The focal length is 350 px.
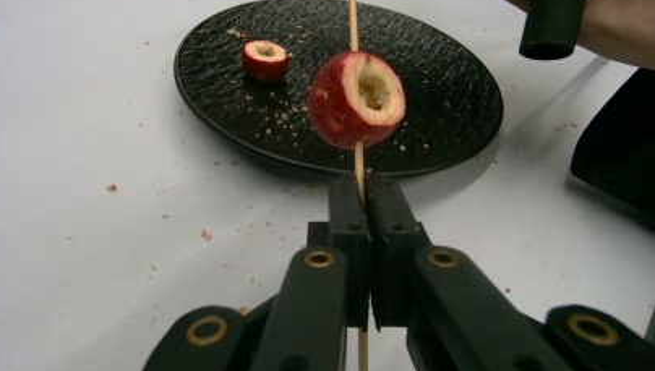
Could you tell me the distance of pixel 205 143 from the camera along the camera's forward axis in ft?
0.64

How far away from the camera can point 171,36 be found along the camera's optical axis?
269mm

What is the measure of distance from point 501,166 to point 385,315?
6.68 inches

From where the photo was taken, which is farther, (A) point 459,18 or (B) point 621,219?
(A) point 459,18

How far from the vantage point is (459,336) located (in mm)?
52

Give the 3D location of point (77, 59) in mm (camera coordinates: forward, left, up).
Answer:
(234, 170, 86)

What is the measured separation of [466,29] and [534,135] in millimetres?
163

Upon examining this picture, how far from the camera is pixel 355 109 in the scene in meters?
0.09

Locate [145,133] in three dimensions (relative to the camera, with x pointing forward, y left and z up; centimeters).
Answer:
(19.5, 10.2, 2.9)

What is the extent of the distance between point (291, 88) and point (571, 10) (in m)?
0.15

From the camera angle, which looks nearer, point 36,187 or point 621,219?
point 36,187

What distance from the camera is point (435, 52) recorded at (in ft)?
0.88

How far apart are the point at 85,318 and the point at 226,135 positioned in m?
0.09

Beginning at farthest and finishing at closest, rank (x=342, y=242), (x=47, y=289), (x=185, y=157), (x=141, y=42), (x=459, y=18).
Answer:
(x=459, y=18), (x=141, y=42), (x=185, y=157), (x=47, y=289), (x=342, y=242)

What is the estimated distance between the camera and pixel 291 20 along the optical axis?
0.911 ft

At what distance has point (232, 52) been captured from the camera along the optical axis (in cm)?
23.7

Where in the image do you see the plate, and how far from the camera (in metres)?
(433, 78), 0.252 metres

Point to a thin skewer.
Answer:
[354,13]

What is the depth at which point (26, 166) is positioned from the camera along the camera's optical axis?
0.17 metres
